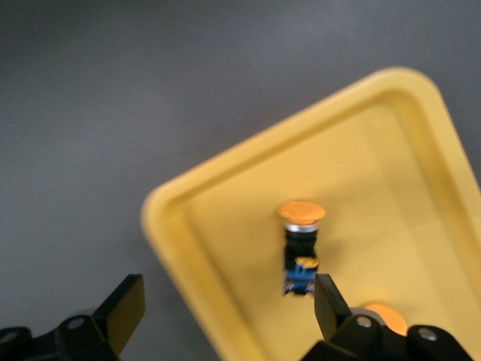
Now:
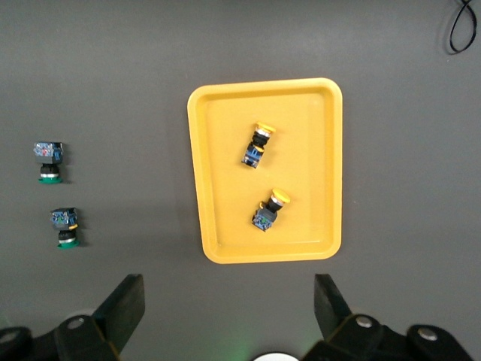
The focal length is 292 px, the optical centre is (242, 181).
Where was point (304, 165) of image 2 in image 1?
[404, 245]
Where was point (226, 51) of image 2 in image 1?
[176, 107]
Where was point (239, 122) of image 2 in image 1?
[250, 216]
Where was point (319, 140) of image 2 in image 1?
[418, 189]
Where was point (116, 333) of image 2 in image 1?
on the gripper
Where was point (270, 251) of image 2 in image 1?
out of view
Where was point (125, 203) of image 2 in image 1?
out of view
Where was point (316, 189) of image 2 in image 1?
[448, 279]
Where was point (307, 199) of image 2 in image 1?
[439, 303]
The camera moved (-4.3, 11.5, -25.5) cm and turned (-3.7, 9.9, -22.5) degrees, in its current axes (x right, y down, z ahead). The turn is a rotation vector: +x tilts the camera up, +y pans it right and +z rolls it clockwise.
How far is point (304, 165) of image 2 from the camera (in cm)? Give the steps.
Match in image 1: (404, 245)
Lens distortion: small
Without the rotation = (404, 245) rotated by (3.7, -9.9, 22.5) degrees = (313, 265)
Shift in y = 265 - 165 = 100 px
Pixels from centre = 265 - 181 = 84 px
Depth = (focal length × move down - pixels from centre × move ahead) / shift = (292 × 11.5 - 84 × (-25.5)) / 100 = (3358 - (-2142)) / 100 = 5500 / 100 = 55.0 cm
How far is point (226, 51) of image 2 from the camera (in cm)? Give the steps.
Match in image 1: (176, 107)
Lens distortion: small
Without the rotation = (176, 107) rotated by (3.7, -9.9, 22.5) degrees = (160, 52)
Shift in x = 160 - 226 = -66 px
Pixels from centre = 160 - 242 = -82 px
Depth = (focal length × move right - pixels from centre × move ahead) / shift = (292 × (-4.3) - (-82) × (-25.5)) / (-66) = (-1255.6 - 2091) / (-66) = -3346.6 / (-66) = 50.7 cm
